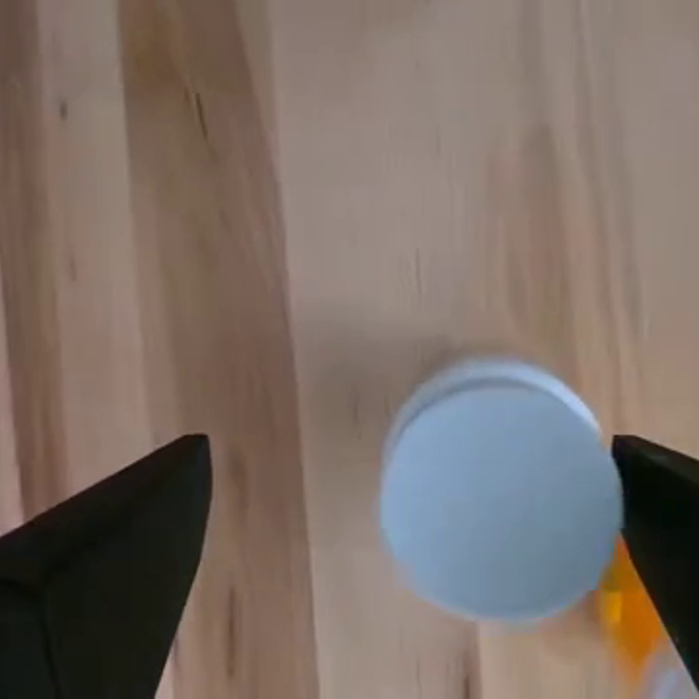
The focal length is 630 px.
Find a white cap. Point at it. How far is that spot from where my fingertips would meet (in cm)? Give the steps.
Where the fingertips would meet: pixel (421, 458), depth ≈ 10.9 cm
White cap: pixel (501, 484), depth ≈ 9.0 cm
Ahead = object depth - fingertip depth = 9.0 - 10.9 = -1.9 cm
Right of the fingertips ≈ 1.0 cm
Down from the fingertips ≈ 0.1 cm
Total distance = √(ahead² + right² + down²) = √((-1.9)² + 1.0² + 0.1²) = 2.1 cm
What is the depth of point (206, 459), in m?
0.10
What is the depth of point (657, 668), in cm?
15.4
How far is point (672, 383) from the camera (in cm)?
15.1
